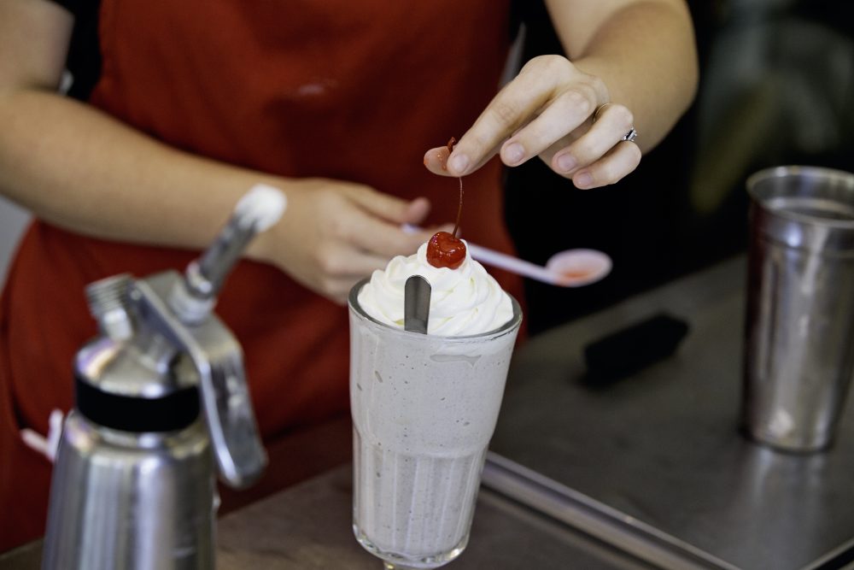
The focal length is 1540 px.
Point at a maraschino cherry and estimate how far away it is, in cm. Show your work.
Position in the image: (446, 241)
Edge pixels: (444, 267), (454, 140)
Size in the image = √((454 - 444)² + (267 - 140)²) = 127 px
Actual size ≈ 6.5 cm
Distance from the camera = focal length · actual size / size in the image = 1540 · 6.5 / 127 = 78.8 cm
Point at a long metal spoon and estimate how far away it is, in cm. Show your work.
Position in the image: (416, 304)
Edge pixels: (415, 332), (417, 275)
Size in the image = √((417 - 415)² + (332 - 275)²) = 57 px
Actual size ≈ 2.7 cm
Distance from the camera = focal length · actual size / size in the image = 1540 · 2.7 / 57 = 72.9 cm
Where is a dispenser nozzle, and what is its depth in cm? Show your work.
Position in the image: (225, 252)
Edge pixels: (178, 315), (273, 189)
Size in the image = √((273 - 178)² + (315 - 189)²) = 158 px
Actual size ≈ 6.1 cm
Distance from the camera = focal length · actual size / size in the image = 1540 · 6.1 / 158 = 59.5 cm
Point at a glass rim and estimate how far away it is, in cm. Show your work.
Position in the image: (449, 338)
Edge pixels: (350, 308), (517, 326)
Size in the image = √((517 - 350)² + (326 - 308)²) = 168 px
Actual size ≈ 8.6 cm
Distance from the camera = focal length · actual size / size in the image = 1540 · 8.6 / 168 = 78.8 cm
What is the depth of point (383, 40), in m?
1.040
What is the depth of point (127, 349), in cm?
61.8
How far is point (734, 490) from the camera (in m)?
0.974
